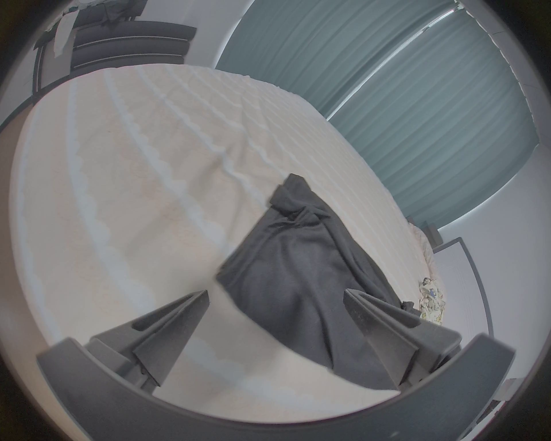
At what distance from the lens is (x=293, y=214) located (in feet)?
0.58

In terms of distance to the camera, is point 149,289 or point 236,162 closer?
point 149,289

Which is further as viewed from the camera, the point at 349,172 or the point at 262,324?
the point at 349,172

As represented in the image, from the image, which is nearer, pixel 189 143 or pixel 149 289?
pixel 149 289

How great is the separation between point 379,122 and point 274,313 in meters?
1.65

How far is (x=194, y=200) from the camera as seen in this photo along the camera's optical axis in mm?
131

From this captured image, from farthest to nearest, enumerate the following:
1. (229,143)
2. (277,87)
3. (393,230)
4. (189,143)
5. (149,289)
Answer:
(277,87)
(393,230)
(229,143)
(189,143)
(149,289)

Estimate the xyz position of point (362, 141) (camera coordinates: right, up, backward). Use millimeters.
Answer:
(841, 767, -1211)

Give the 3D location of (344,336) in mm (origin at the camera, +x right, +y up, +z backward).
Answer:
(80, -134, -134)

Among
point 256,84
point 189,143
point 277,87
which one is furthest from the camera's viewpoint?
point 277,87

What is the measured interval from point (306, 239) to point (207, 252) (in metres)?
0.11

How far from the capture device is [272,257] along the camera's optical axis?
14.1 cm

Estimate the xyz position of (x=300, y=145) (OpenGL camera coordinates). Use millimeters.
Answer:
(63, 186, -347)

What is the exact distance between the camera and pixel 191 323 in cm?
6.8

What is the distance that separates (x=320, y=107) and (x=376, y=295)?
160.4cm

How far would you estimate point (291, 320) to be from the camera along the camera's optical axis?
11.4 centimetres

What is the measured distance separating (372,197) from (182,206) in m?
0.65

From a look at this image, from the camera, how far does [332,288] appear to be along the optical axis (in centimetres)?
15.9

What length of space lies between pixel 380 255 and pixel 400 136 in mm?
1416

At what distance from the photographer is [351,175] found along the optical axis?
50.7cm

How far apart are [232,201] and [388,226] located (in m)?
0.61

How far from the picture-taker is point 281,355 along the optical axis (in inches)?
4.03

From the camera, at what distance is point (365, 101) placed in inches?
38.78
